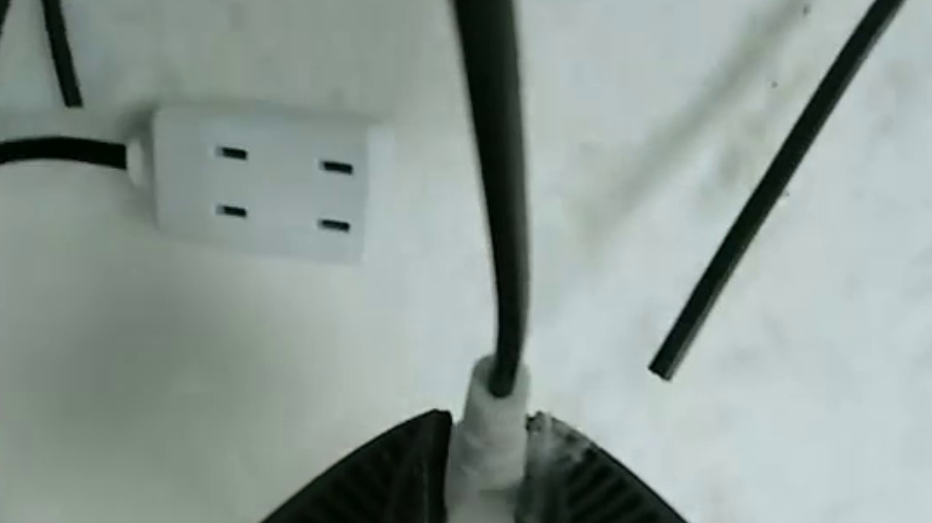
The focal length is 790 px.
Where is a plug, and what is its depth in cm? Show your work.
Pixel: (475, 520)
Edge pixels: (448, 463), (524, 472)
Size in the image = sqrt((524 - 448)^2 + (472 - 463)^2) = 77 px
Physical size ≈ 1.2 cm
Distance = focal length * physical size / size in the image = 790 * 1.2 / 77 = 12.3 cm
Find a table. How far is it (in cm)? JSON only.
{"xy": [924, 443], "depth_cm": 20.2}
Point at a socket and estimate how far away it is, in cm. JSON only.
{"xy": [265, 181], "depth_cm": 18.1}
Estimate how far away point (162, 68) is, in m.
0.17
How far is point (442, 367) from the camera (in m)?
0.20
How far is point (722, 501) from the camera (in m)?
0.21
